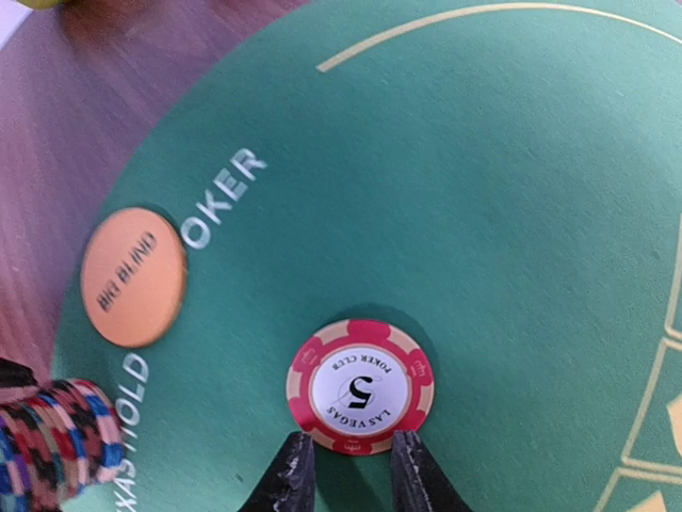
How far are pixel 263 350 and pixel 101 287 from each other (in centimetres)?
6.7

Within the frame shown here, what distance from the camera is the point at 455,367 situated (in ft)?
0.312

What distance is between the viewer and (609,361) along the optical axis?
88 millimetres

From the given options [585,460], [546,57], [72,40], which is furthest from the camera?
[72,40]

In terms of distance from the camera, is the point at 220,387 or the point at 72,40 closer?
the point at 220,387

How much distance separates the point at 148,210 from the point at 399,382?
99 mm

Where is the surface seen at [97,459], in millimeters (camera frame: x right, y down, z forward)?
(-86, 71, 91)

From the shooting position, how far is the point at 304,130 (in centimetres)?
11.3

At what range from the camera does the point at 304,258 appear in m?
0.106

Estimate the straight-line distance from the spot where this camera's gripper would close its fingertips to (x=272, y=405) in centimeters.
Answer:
2.7

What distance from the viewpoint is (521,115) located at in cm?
10.4

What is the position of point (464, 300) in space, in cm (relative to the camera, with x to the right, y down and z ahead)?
(3.3, 1.3, 9.8)

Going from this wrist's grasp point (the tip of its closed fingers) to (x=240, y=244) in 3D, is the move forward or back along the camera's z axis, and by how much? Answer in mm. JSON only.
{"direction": "forward", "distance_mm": 18}

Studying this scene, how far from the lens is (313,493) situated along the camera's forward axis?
0.297ft

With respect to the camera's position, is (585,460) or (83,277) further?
(83,277)

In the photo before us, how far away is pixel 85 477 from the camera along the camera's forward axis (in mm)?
83

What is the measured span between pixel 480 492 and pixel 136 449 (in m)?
0.118

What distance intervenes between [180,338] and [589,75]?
173mm

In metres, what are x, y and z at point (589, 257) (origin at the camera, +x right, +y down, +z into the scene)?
(0.075, 0.001, 0.094)

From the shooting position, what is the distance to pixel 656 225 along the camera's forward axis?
0.299ft

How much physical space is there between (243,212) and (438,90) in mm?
76

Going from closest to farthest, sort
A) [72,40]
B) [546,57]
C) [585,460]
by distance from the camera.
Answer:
[585,460]
[546,57]
[72,40]

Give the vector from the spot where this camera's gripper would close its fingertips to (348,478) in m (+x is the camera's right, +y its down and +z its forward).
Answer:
(-0.001, 0.012, 0.001)

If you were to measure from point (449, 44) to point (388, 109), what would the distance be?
37 millimetres

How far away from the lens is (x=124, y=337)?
0.352 ft

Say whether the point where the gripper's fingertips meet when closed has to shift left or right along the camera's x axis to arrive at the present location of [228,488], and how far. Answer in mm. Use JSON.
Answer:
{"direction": "left", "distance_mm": 40}

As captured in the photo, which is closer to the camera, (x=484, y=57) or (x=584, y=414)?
(x=584, y=414)
